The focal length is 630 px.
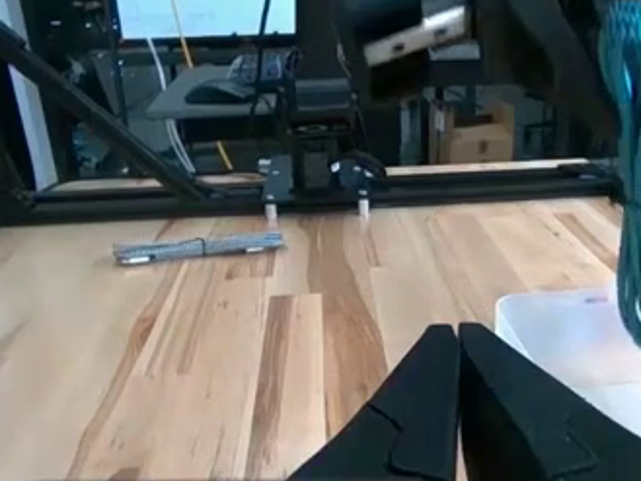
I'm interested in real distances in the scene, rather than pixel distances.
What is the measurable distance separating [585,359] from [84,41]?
3.545 m

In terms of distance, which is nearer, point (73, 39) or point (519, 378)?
point (519, 378)

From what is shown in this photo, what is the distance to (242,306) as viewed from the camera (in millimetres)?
532

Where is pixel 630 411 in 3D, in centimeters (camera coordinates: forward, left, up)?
(36.4, -19.0, -10.6)

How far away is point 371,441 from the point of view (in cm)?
6.4

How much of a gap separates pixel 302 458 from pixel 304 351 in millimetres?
113

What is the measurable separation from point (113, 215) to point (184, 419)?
1.340 feet

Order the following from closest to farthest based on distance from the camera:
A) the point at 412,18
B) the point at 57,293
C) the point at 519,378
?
the point at 519,378, the point at 412,18, the point at 57,293

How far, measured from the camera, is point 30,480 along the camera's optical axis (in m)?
0.361

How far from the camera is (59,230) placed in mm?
724

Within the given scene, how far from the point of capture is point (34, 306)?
21.85 inches

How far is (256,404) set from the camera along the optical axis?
0.409m

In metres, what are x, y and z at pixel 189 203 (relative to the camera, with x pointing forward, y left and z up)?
(0.752, 0.148, 0.043)

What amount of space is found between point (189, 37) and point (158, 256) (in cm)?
243.6

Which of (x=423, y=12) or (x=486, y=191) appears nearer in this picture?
(x=423, y=12)

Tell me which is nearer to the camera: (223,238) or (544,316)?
(544,316)

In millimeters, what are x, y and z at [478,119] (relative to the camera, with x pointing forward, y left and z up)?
(3320, -859, 654)

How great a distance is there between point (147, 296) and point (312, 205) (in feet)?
0.790

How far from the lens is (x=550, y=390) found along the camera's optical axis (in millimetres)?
74

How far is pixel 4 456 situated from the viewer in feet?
1.244

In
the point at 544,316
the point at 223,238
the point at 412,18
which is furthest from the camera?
the point at 223,238

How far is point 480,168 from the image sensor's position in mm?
854

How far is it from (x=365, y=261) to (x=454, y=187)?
0.219 m
